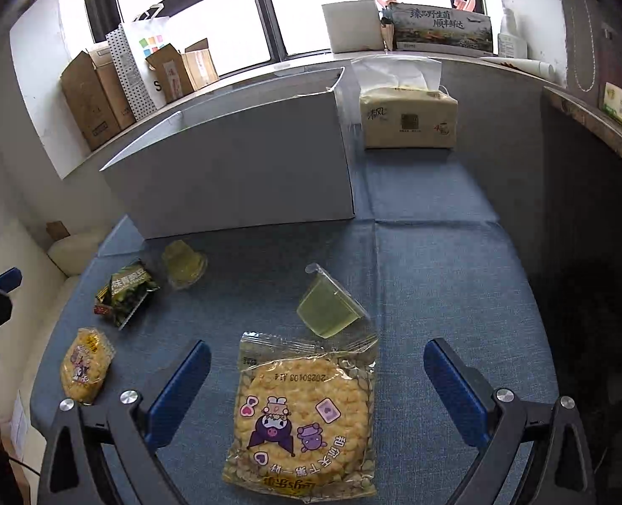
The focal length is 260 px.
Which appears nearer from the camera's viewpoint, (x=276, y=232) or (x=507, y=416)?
(x=507, y=416)

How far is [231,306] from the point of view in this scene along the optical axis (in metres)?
0.20

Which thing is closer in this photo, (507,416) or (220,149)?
(507,416)

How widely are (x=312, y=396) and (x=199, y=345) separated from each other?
0.216 feet

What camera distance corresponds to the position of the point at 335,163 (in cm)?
20.1

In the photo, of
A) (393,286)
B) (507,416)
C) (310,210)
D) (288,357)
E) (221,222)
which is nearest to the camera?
(507,416)

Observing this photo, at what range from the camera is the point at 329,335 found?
6.25 inches

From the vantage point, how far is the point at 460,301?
15.8cm

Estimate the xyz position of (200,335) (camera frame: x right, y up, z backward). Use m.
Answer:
(-0.088, -0.065, -0.184)

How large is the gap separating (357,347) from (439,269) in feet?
0.31

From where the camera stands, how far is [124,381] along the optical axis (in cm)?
16.1

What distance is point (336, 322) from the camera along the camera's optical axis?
0.15 meters

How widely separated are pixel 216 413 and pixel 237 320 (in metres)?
0.07

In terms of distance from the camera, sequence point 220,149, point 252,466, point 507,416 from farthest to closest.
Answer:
point 220,149
point 252,466
point 507,416

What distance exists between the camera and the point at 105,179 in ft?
0.77

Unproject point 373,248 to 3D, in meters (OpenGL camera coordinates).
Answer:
(0.051, 0.004, -0.210)

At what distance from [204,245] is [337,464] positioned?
0.787 feet

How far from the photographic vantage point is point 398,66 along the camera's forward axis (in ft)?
0.90

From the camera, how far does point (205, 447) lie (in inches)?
4.75

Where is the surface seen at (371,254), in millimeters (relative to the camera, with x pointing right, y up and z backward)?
(49, -1, -206)

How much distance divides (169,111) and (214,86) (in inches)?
7.78

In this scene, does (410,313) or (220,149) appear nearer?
(410,313)

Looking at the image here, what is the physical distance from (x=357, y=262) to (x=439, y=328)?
83 millimetres
